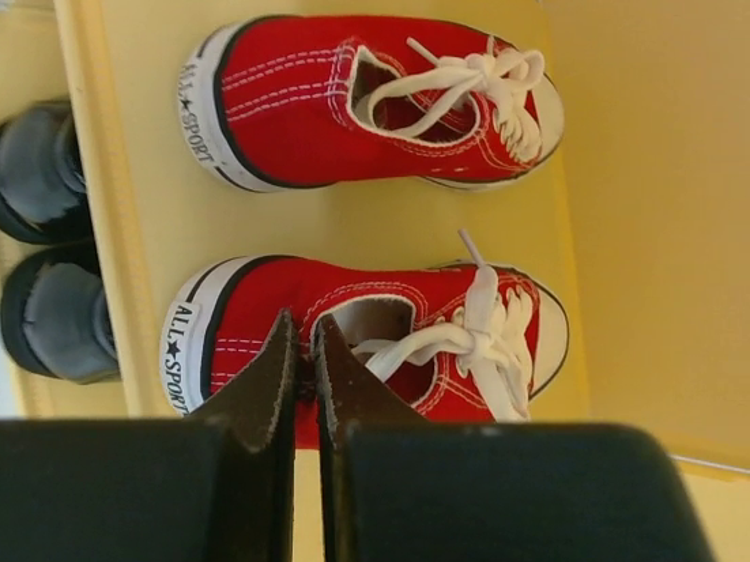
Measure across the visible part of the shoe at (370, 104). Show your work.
Actual size ≈ 6.0 cm
Edge pixels: (369, 17), (371, 177)
Size in pixels = √((371 - 369)² + (177 - 17)²) = 160 px
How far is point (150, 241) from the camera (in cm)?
17.6
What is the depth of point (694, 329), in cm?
34.1
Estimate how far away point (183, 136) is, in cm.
18.7
